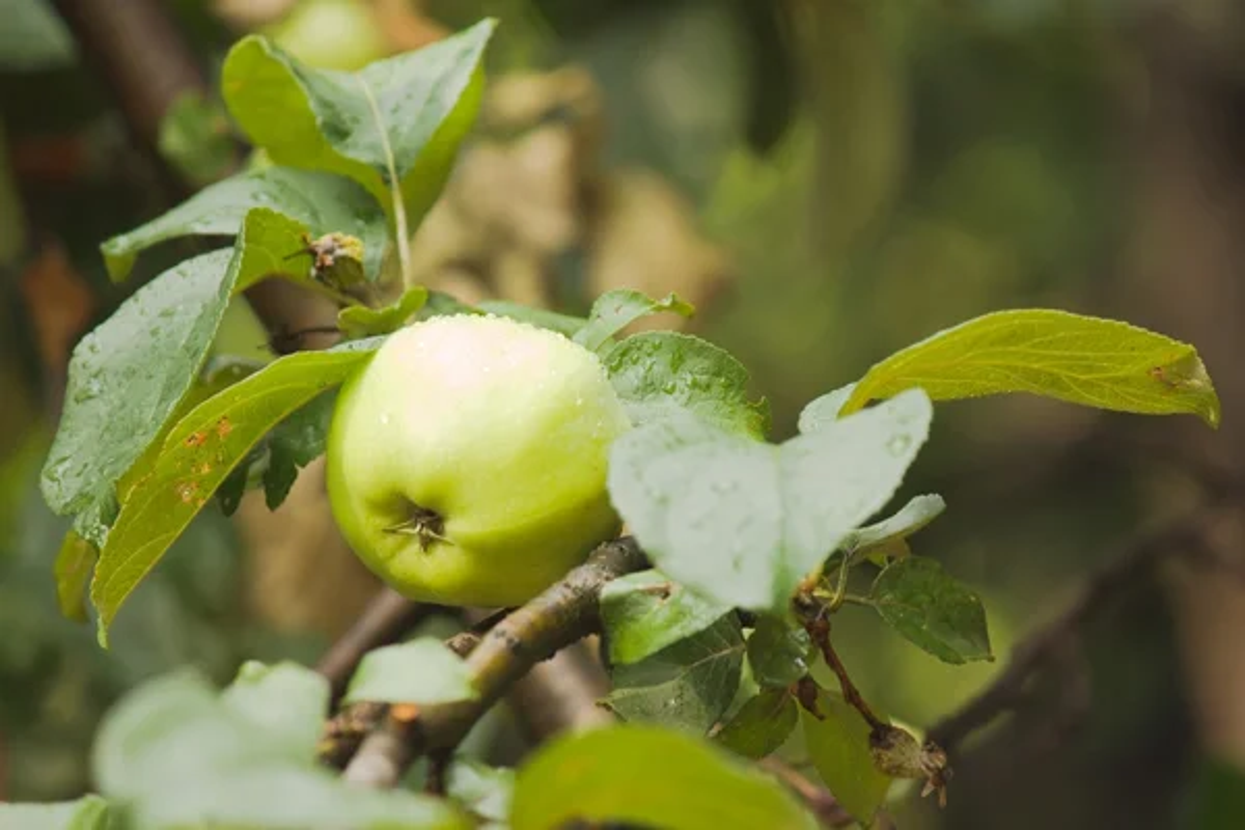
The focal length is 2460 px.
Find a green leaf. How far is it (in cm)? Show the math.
Location: (1050, 364)
Edge pixels: (872, 368), (1208, 376)
Size in the image = sqrt((1208 - 872)^2 + (376 - 368)^2) = 336 px
Real size: about 7.4 cm
Depth = focal length * real size / size in the image = 2460 * 7.4 / 336 = 54.2 cm
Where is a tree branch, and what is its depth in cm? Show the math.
Location: (496, 667)
Edge pixels: (355, 783), (638, 546)
Size in the image = sqrt((638 - 355)^2 + (783 - 546)^2) = 369 px
Real size: about 7.3 cm
Depth = focal length * real size / size in the image = 2460 * 7.3 / 369 = 48.7 cm
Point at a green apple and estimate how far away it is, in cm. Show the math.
Location: (474, 459)
Edge pixels: (360, 557), (596, 357)
Size in the image = sqrt((596 - 360)^2 + (557 - 357)^2) = 309 px
Real size: about 6.6 cm
Depth = focal length * real size / size in the image = 2460 * 6.6 / 309 = 52.5 cm
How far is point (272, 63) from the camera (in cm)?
64.7
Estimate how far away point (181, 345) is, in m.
0.56
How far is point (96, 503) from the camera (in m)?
0.55
